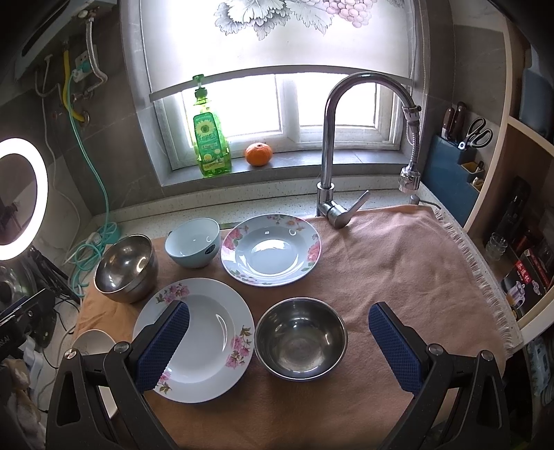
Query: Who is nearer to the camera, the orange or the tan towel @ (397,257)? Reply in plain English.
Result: Looks like the tan towel.
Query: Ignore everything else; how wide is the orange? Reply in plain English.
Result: 7.4 centimetres wide.
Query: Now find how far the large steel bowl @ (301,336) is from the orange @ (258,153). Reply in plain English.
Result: 45.5 centimetres
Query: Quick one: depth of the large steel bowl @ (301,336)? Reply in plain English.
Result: Roughly 27.0 centimetres.
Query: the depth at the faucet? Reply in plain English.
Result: 41.1 centimetres.
